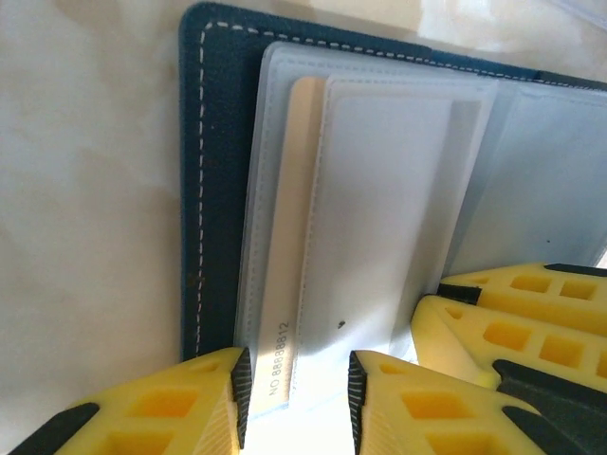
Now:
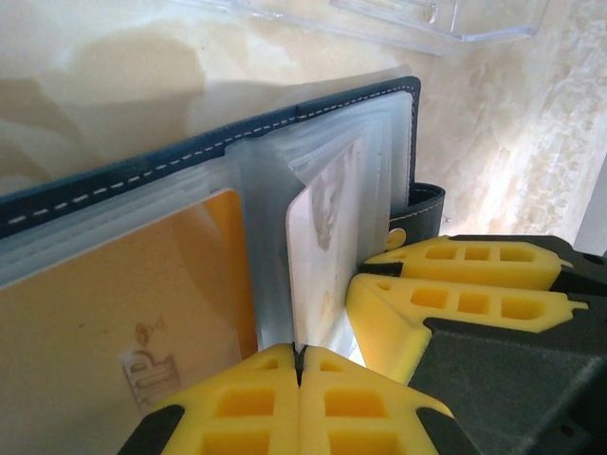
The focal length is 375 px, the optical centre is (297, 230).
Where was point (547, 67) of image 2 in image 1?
out of view
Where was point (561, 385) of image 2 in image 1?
out of view
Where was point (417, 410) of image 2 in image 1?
on the gripper
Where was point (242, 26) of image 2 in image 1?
out of view
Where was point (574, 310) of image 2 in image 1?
out of view
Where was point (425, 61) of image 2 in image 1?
out of view
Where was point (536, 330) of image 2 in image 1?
out of view
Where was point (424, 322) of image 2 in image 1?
moved
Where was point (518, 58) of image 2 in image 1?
out of view
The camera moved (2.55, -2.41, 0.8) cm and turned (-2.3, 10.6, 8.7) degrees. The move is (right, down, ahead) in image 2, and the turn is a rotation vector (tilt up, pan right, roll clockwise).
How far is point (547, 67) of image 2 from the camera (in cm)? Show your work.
Match in image 1: out of view, so can't triangulate
Depth by eye ≈ 22.4 cm
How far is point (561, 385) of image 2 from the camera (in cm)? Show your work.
Match in image 1: out of view, so can't triangulate
Depth by eye ≈ 8.4 cm
